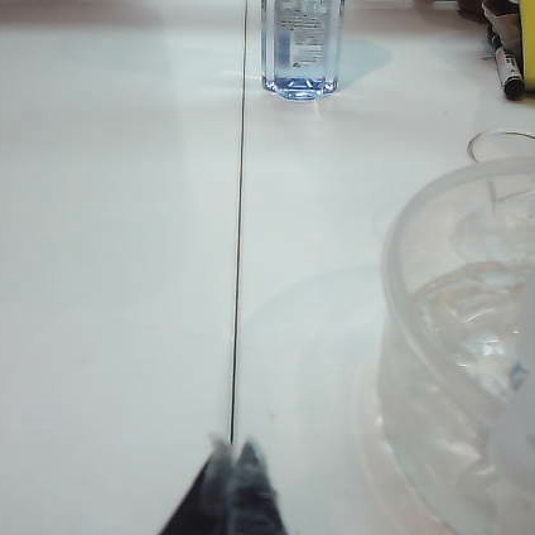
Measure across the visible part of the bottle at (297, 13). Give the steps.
Physical size ≈ 5.9 cm
Opposite edges: (263, 13), (342, 14)
Size in the image = √((342 − 263)² + (14 − 13)²) = 79 px
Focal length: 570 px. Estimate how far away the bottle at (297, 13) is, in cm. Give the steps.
Depth = focal length × physical size ÷ size in the image = 570 × 5.9 ÷ 79 = 42.6 cm
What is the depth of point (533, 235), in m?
0.28
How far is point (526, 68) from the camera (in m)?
0.46
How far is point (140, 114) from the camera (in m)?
0.42
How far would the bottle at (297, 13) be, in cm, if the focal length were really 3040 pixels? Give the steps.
Depth = focal length × physical size ÷ size in the image = 3040 × 5.9 ÷ 79 = 227.0 cm
